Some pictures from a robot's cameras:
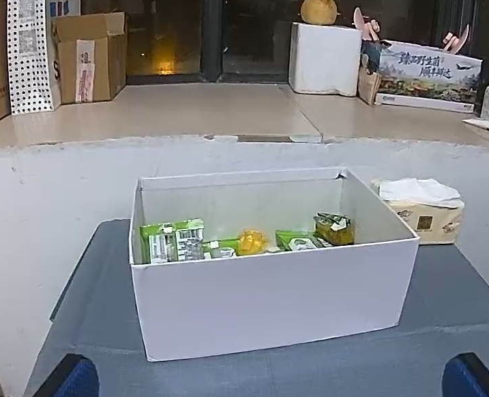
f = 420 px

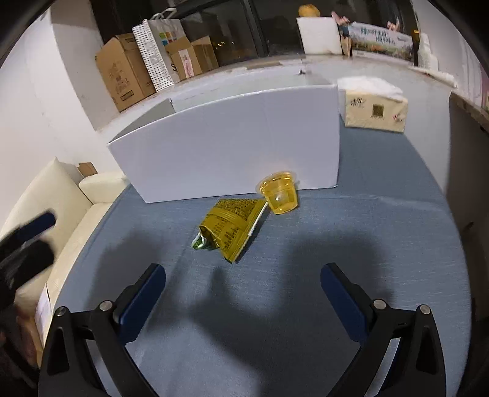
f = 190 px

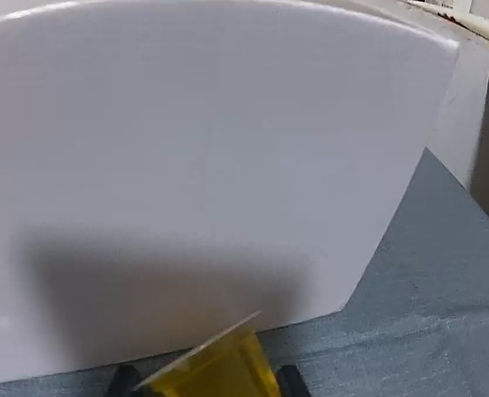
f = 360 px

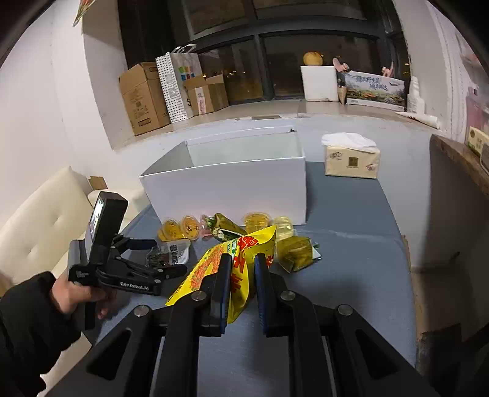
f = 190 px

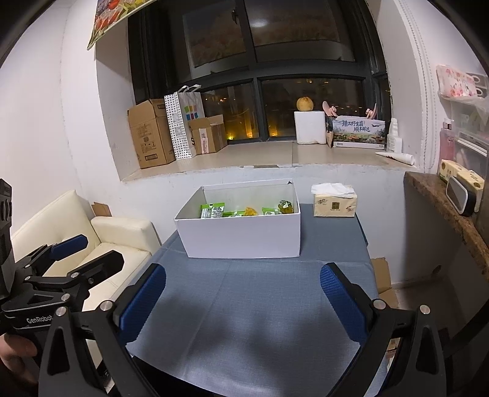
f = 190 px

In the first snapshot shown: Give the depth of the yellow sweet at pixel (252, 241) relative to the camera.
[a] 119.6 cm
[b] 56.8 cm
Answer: b
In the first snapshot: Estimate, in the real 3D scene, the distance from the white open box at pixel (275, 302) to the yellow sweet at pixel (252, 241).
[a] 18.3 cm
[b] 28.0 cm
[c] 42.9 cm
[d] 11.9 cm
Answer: a
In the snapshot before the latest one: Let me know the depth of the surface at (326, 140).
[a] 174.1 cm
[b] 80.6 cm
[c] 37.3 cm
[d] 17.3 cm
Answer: c
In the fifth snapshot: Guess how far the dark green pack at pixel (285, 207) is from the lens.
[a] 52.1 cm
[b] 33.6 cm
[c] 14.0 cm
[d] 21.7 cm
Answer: a
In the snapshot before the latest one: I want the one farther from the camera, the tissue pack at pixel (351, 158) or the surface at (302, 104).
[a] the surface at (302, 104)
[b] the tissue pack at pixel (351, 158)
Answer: a
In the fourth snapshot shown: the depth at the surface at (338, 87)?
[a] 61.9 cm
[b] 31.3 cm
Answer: a
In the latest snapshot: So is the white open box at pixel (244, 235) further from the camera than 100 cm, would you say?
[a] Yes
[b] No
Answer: b
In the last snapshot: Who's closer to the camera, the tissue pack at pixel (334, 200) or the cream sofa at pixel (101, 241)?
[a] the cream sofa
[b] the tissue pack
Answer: b
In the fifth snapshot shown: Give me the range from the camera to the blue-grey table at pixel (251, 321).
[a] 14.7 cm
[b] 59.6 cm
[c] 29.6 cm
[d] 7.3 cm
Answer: c
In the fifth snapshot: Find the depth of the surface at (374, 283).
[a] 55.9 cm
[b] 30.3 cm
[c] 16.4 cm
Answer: b
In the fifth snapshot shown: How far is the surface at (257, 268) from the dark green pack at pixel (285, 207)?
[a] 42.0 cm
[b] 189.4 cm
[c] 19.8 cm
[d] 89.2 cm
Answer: c
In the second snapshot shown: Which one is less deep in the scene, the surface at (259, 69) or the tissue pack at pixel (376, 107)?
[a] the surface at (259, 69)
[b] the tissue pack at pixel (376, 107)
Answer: b
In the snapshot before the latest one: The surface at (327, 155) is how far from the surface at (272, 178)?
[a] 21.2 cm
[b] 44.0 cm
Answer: a
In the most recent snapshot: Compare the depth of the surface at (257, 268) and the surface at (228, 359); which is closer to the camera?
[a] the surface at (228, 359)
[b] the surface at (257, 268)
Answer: a
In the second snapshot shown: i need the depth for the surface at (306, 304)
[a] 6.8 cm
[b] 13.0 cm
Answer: b
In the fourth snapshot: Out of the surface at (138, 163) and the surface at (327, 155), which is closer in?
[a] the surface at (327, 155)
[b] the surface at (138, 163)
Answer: a
